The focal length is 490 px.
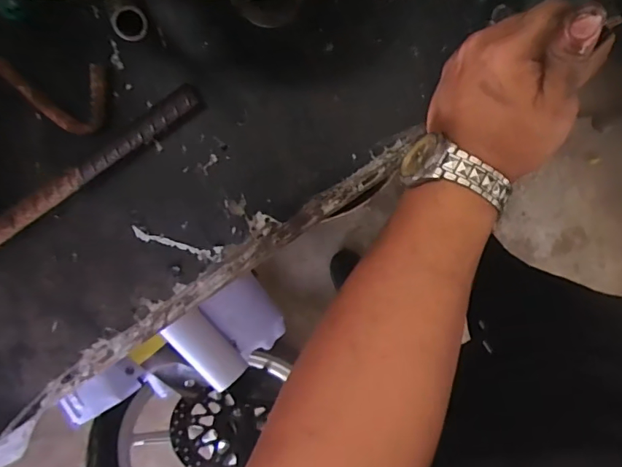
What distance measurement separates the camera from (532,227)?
47.33 inches

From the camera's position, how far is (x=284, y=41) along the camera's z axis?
0.354 metres

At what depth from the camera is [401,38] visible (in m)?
0.348

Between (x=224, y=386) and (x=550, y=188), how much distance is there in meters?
0.897

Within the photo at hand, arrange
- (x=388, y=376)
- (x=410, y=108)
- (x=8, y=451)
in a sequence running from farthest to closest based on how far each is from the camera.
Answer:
(x=8, y=451) → (x=410, y=108) → (x=388, y=376)

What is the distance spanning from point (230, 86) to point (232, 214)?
0.307 feet

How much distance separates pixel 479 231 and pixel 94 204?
0.903 ft

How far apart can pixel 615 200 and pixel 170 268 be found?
3.864 ft

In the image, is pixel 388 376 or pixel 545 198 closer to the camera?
pixel 388 376

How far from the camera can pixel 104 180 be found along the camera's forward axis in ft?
1.193

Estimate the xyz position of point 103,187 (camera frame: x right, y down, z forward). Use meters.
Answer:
(-0.151, -0.034, 0.365)

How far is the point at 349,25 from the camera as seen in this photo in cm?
34.9

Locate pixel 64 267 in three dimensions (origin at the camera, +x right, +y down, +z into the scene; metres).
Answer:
(-0.187, 0.026, 0.383)

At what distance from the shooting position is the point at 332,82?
357 mm

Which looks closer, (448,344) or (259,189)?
(448,344)

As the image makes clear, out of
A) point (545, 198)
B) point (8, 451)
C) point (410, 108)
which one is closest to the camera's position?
point (410, 108)

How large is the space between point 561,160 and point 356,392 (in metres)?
1.105

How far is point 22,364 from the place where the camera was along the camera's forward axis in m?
0.404

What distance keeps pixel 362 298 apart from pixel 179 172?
0.175m

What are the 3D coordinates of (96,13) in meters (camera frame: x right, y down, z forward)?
(-0.146, -0.150, 0.343)

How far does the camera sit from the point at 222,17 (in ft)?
1.152

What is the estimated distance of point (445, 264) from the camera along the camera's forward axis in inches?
10.83

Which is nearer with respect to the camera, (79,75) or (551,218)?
(79,75)
